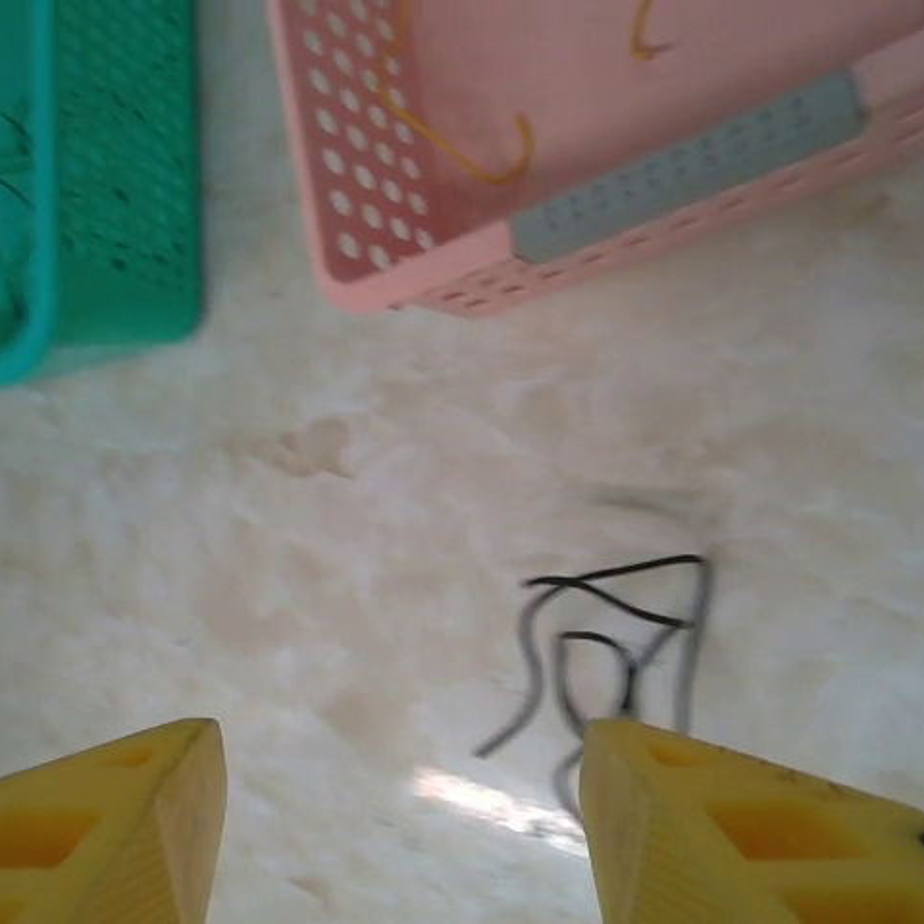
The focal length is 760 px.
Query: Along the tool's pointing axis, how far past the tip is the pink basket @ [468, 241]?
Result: 13.8 centimetres
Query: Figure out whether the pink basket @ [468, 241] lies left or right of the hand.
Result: right
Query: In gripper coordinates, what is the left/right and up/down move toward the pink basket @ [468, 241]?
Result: right: 1.8 centimetres, up: 4.0 centimetres
